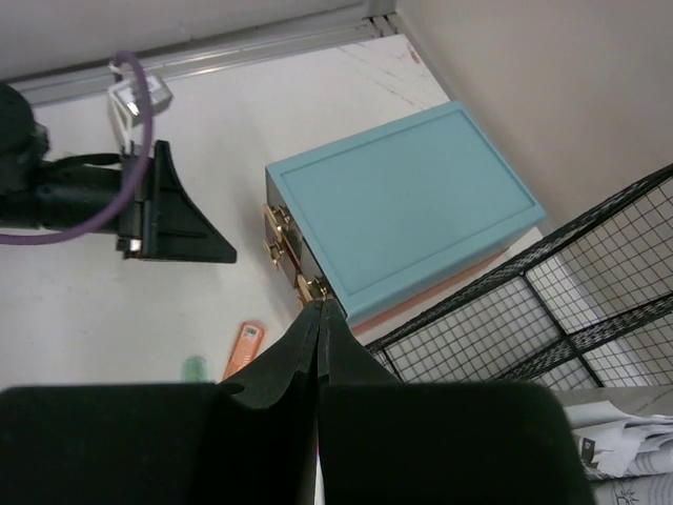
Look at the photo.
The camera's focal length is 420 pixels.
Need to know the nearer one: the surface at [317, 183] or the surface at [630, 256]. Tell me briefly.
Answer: The surface at [317, 183].
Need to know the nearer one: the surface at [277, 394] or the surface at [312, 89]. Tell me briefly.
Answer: The surface at [277, 394].
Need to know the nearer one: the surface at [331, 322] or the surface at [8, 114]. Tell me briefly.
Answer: The surface at [331, 322].
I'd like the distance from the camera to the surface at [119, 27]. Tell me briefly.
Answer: Depth: 635 millimeters.
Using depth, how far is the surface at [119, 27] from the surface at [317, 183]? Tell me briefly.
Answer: Somewhere around 494 millimeters.
